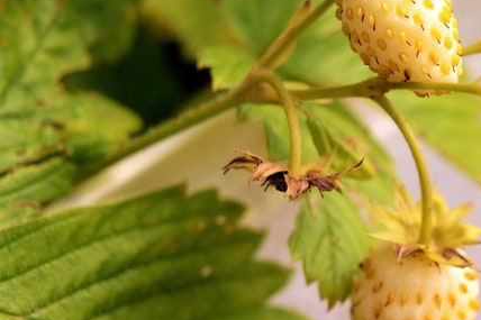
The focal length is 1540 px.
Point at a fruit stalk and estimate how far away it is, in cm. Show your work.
Position in the image: (417, 164)
Edges: (386, 97), (429, 246)
Apparent size = √((429 − 386)² + (246 − 97)²) = 155 px
Actual size ≈ 1.5 cm
Distance from the camera = focal length × actual size / apparent size = 1540 × 1.5 / 155 = 14.9 cm
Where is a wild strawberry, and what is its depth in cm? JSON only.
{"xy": [416, 293], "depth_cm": 15.4}
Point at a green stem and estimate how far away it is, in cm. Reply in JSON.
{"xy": [464, 89], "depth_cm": 14.5}
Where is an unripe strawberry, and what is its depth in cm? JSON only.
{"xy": [398, 15], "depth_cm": 13.9}
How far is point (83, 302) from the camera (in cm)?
16.6
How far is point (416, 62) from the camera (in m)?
0.140
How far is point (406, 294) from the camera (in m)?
0.154
